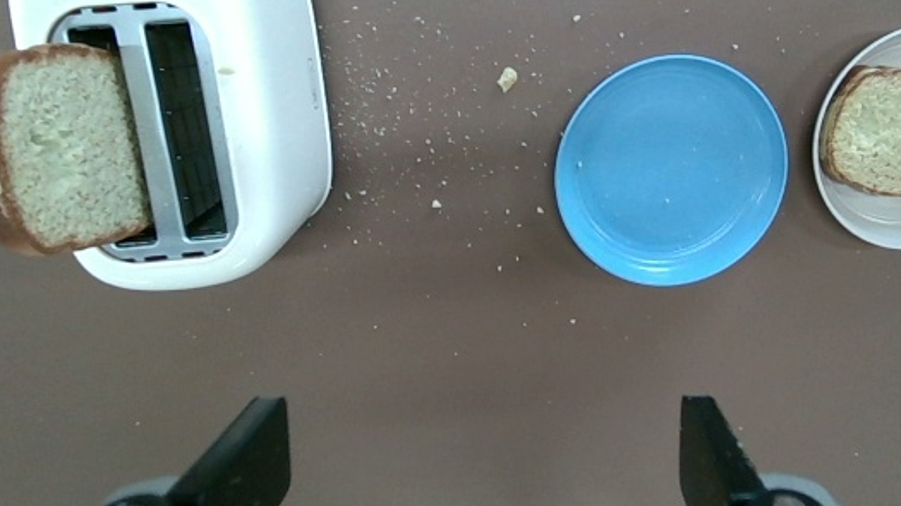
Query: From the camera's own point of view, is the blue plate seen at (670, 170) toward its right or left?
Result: right
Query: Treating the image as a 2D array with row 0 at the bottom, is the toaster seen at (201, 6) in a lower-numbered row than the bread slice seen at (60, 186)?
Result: no
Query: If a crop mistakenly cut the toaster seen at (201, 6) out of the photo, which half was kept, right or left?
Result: right
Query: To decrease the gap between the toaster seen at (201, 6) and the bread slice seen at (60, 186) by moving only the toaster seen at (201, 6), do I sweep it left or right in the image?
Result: left
